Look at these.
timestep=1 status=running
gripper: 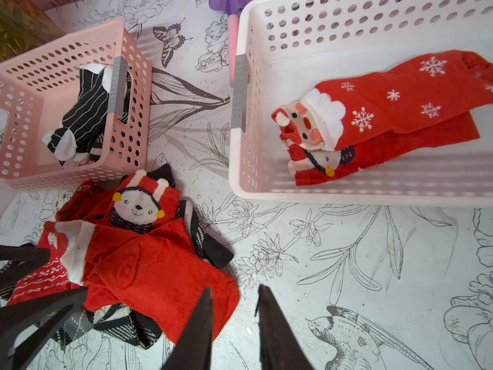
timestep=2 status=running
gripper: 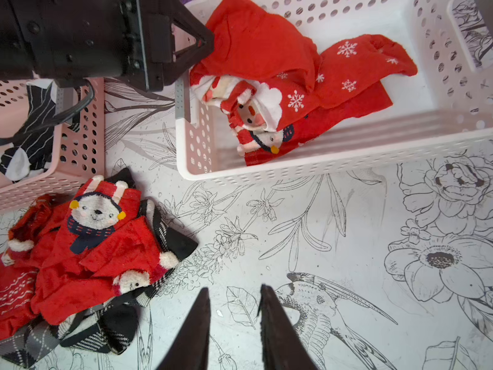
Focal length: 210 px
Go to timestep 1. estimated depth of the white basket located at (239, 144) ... 0.199 m
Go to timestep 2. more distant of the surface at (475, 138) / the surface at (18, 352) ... The surface at (18, 352)
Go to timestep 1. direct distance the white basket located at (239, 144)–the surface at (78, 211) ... 0.239 m
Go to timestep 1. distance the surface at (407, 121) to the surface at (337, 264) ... 0.156 m
